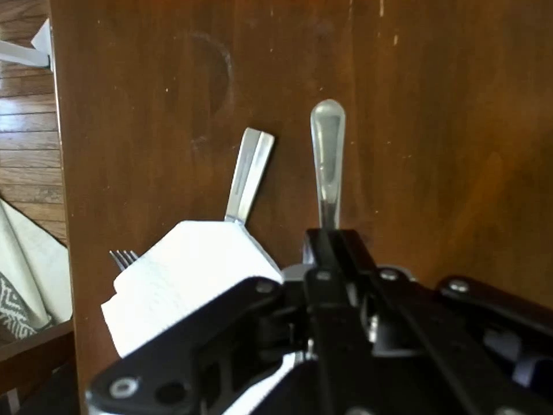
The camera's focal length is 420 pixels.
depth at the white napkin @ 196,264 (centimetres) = 26
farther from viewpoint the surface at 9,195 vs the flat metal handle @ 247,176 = surface at 9,195
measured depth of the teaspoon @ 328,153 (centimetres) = 17
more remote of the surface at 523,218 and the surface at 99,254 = surface at 99,254
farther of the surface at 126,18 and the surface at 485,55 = surface at 126,18
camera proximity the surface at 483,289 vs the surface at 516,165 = surface at 483,289
